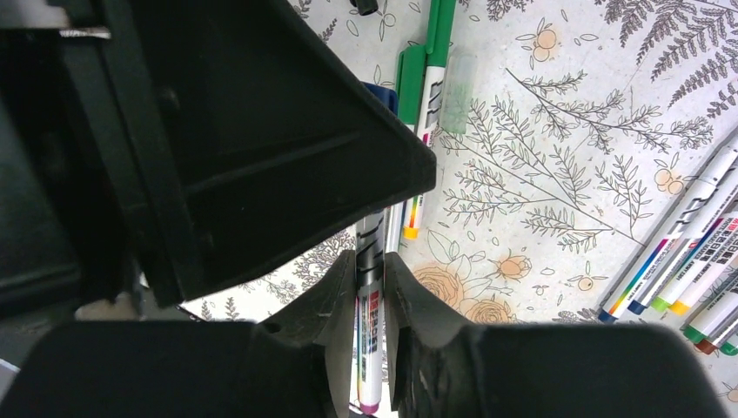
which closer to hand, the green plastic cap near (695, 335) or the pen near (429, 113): The pen
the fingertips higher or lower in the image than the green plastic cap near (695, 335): Higher
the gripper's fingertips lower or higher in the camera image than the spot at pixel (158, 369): Higher
